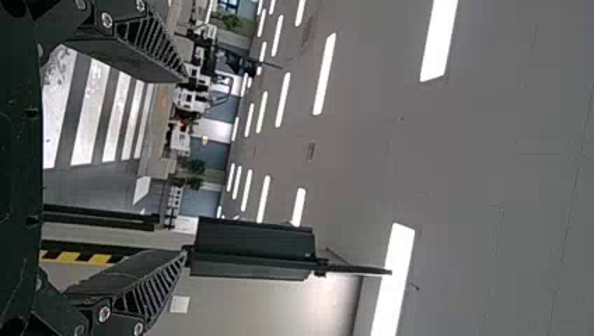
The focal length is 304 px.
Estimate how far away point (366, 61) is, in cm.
335.7
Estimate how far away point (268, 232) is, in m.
1.774
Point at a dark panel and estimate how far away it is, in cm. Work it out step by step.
Pixel: (252, 248)
Edge pixels: (286, 279), (289, 225)
Apparent span = sqrt((289 - 286)^2 + (279 - 225)^2) = 54 px
Actual span ≈ 32.2 cm
Depth = focal length * actual span / apparent span = 304 * 32.2 / 54 = 181.3 cm
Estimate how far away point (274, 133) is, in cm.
682.2
